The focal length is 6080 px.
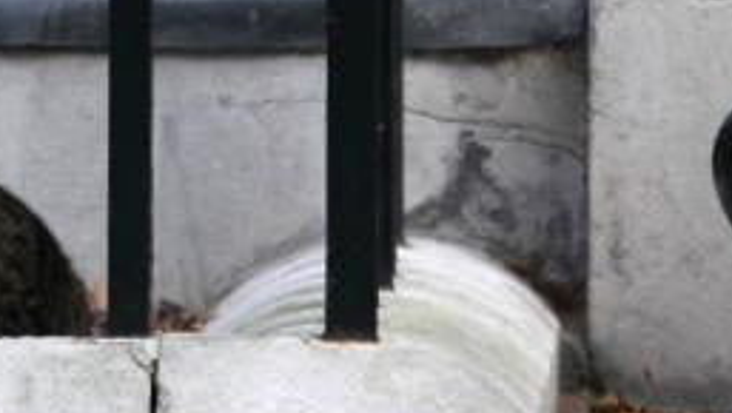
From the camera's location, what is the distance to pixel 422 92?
1155 cm

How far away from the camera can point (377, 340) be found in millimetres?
7813

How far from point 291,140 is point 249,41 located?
8.5 inches

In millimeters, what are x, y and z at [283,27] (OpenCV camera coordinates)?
(-157, -341, 11564)

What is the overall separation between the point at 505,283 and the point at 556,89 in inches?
25.2

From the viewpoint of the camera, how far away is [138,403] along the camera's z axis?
758 cm

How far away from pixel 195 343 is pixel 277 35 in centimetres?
382

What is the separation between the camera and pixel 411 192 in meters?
11.6

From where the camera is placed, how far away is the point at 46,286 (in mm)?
10749

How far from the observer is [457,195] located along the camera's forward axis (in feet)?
38.0

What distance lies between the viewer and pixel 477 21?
37.6 feet

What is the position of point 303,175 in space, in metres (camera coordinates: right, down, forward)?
(-0.12, -0.06, 11.63)

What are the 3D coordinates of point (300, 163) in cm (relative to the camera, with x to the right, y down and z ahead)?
(-13, -8, 1163)

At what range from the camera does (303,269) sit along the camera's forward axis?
10.4 meters

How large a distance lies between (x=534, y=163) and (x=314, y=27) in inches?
19.4

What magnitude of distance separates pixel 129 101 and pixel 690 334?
124 inches

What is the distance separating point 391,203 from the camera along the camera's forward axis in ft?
30.4

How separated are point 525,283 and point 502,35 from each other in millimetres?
467
